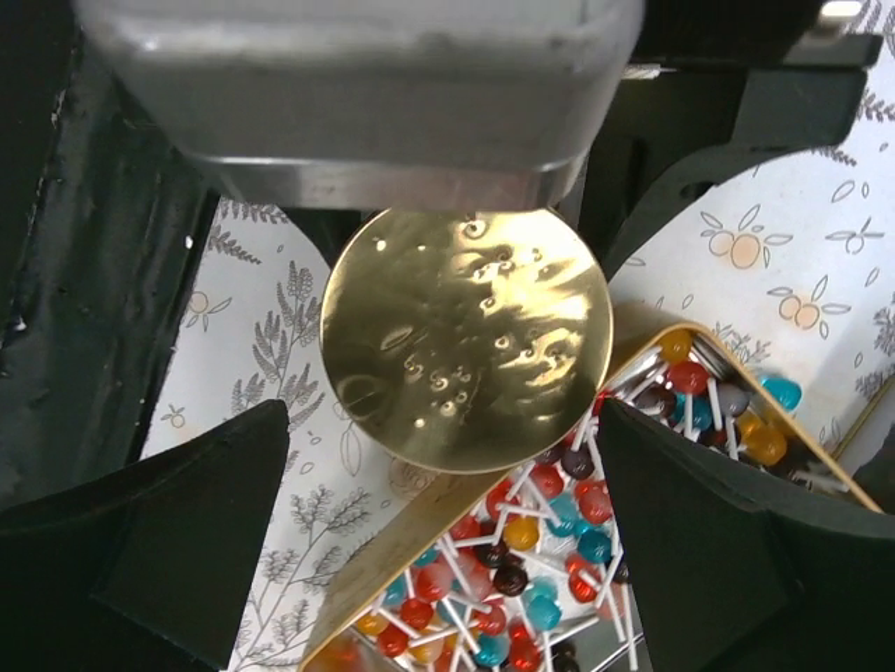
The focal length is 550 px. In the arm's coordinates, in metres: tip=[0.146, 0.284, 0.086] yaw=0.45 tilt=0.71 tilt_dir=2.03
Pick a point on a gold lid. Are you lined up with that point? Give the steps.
Gold lid: pixel (467, 322)
Where the gripper would land if lowered vertically: (443, 406)
Gap right in the picture ≈ 0.006 m
Gap up in the picture ≈ 0.024 m
Picture right, in the arm's axes = (cos(yaw), sin(yaw)) = (cos(0.45), sin(0.45)) = (0.900, 0.435)
Picture up, in the arm's axes = (-sin(yaw), cos(yaw)) = (-0.435, 0.900)
Move = gap right * picture right + gap up * picture up = 0.006 * (0.900, 0.435) + 0.024 * (-0.435, 0.900) = (-0.005, 0.024) m
New position = tip + move = (0.146, 0.284) + (-0.005, 0.024) = (0.141, 0.308) m
Distance to move = sqrt((-0.005)^2 + 0.024^2) = 0.025 m
Lined up (within 0.02 m)? 0.025 >= 0.02, so no
